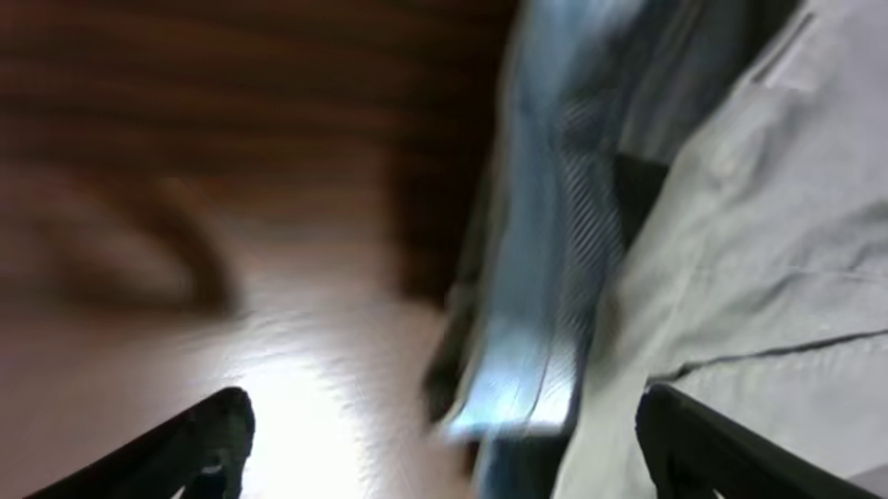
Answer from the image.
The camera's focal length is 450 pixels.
Query: Please say distance from gripper finger tip until the blurred waistband near (541, 319).
Result: 3.9 centimeters.
